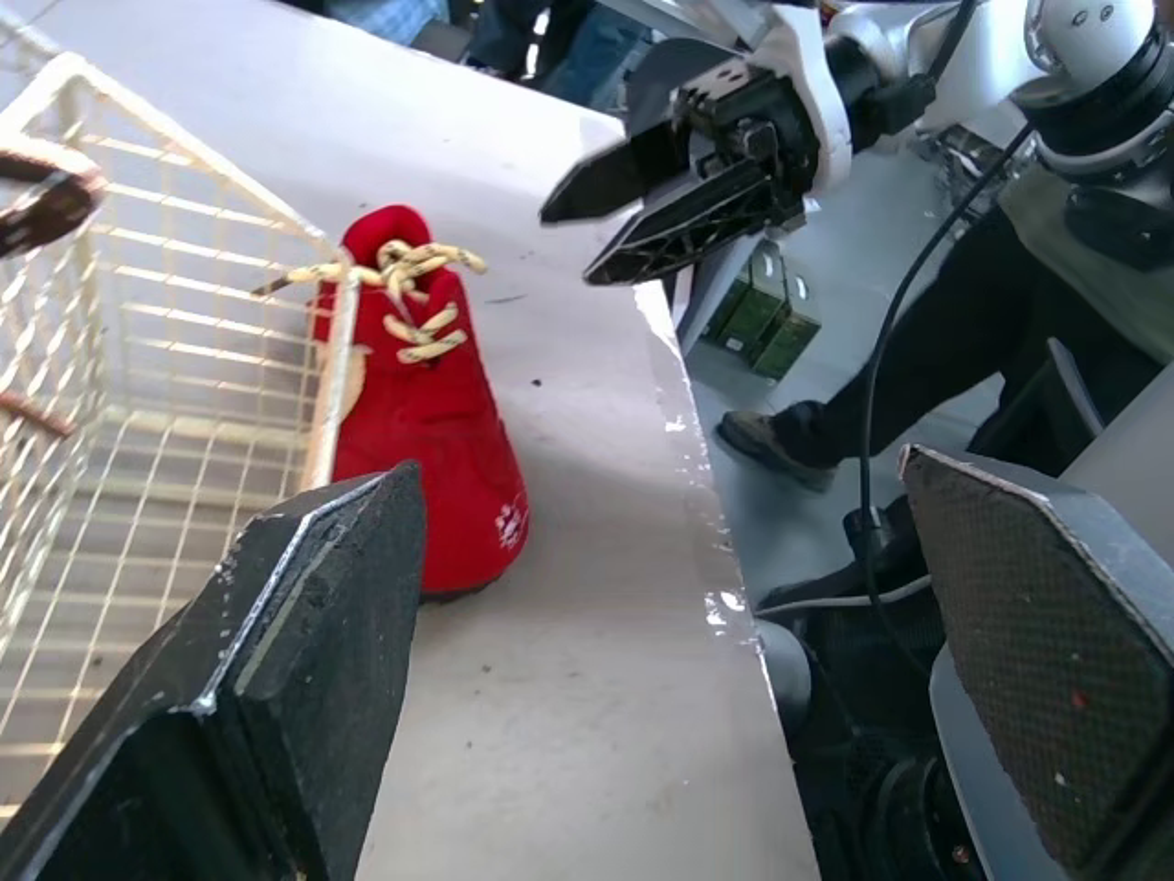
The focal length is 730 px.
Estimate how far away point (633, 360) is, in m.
0.404
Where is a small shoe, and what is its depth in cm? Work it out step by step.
Location: (422, 404)
Opposite edges: (378, 210), (451, 596)
Size in the image = √((451 − 378)² + (596 − 210)²) = 393 px
True size ≈ 14.7 cm
Distance from the camera = focal length × true size ÷ size in the image = 730 × 14.7 ÷ 393 = 27.3 cm
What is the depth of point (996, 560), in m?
0.079
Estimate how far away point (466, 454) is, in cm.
25.6
